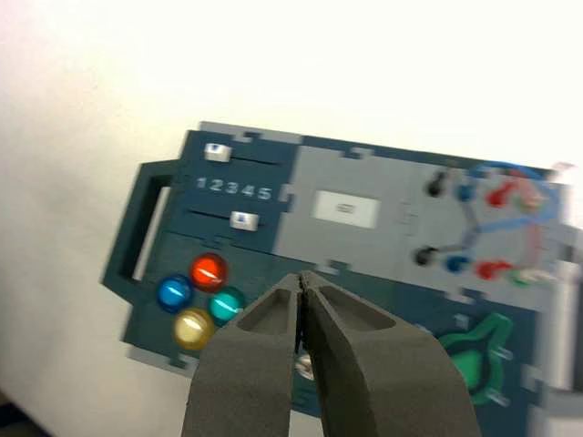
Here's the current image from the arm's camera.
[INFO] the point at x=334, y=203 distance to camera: 32.4 cm.
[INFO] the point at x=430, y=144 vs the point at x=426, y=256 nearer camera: The point at x=426, y=256.
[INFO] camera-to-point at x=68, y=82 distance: 51.8 cm.
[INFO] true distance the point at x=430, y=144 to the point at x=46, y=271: 46.1 cm.
